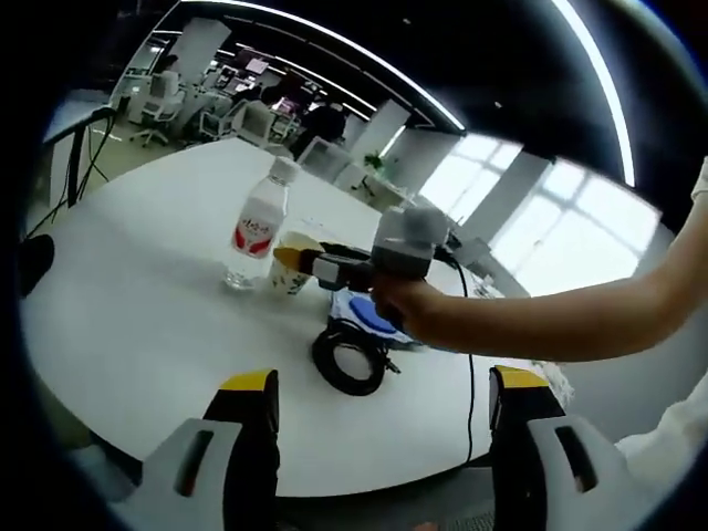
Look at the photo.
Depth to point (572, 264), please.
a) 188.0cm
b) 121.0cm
a

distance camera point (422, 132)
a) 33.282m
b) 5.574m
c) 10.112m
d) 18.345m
b

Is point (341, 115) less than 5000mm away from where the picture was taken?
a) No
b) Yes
b

